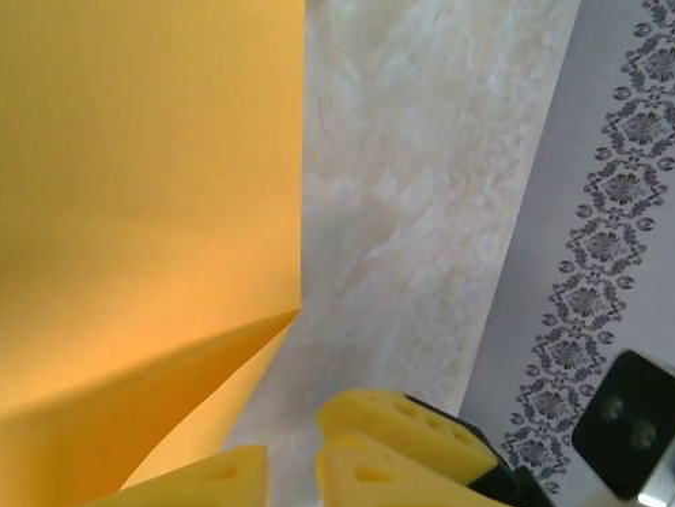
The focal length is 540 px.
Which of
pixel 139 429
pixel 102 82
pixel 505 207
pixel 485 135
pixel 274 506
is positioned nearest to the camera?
pixel 102 82

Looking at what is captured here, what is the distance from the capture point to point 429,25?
23.3cm

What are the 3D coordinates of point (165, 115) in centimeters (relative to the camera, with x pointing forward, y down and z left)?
(12.3, -3.2, 4.0)

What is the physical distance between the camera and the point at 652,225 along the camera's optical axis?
1.821ft

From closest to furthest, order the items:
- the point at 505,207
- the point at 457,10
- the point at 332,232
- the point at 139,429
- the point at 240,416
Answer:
the point at 139,429 → the point at 240,416 → the point at 332,232 → the point at 457,10 → the point at 505,207

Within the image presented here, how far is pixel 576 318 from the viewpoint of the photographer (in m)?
0.59

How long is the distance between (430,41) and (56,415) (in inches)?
8.13

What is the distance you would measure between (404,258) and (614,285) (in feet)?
1.25

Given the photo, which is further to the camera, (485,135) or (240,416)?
(485,135)

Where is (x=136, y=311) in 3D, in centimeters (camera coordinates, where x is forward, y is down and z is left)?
(13.0, 1.4, 5.0)

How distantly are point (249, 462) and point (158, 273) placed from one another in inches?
2.69

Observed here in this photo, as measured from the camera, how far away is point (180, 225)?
13.6 cm

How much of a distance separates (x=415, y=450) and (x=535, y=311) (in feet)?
1.58

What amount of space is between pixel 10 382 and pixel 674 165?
0.60 m

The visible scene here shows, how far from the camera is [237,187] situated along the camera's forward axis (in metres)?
0.15

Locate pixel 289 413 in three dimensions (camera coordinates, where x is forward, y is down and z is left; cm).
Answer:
(21.9, 6.6, 2.0)

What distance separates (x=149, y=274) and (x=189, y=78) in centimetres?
4.9

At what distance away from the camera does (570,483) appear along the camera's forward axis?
60.2 centimetres

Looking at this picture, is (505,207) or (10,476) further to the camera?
(505,207)

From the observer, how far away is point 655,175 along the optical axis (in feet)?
1.81

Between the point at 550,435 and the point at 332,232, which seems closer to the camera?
the point at 332,232

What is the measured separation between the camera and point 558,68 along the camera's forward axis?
1.567ft

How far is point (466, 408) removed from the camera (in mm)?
647
